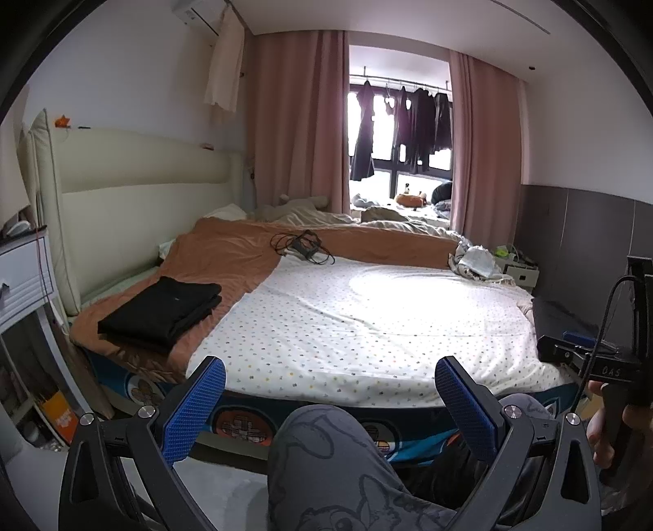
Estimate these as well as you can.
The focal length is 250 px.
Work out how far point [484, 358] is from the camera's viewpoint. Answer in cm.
I'd estimate 50.2 cm.
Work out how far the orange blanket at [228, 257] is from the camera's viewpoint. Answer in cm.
I'd estimate 102.2 cm.
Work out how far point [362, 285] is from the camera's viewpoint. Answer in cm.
I'd estimate 94.0 cm.
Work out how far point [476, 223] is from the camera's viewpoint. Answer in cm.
I'd estimate 185.4 cm.
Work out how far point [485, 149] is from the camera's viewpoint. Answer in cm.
I'd estimate 162.5 cm.
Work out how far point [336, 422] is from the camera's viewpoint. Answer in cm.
I'd estimate 31.8 cm.
